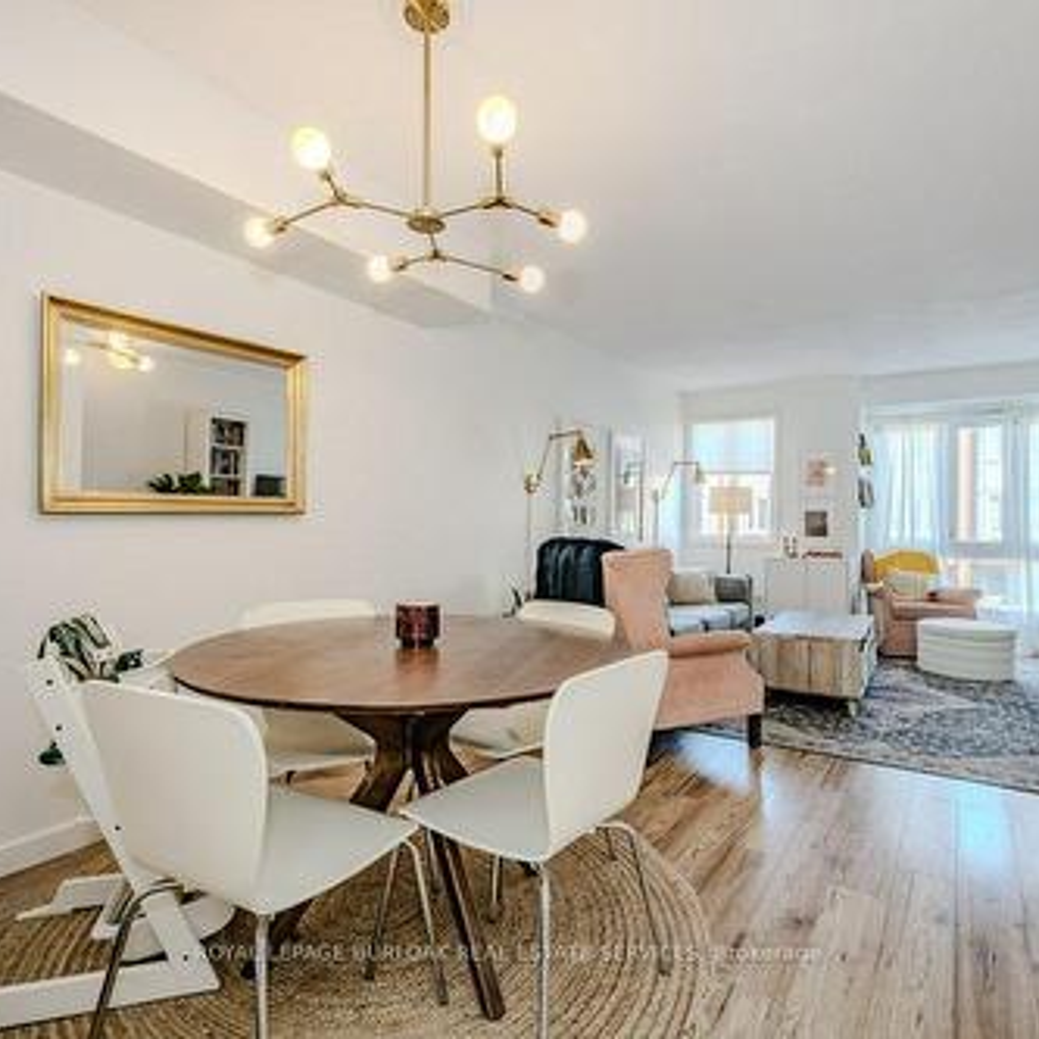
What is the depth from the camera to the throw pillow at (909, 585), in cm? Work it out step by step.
Opposite edges: (883, 580), (932, 589)
Physical size parallel to the image plane: about 42.2 cm
Size in pixels = sqrt((932 - 883)^2 + (589 - 580)^2) = 50 px
Focal length: about 680 px
Distance = focal length * physical size / size in pixels = 680 * 42.2 / 50 = 573.9 cm
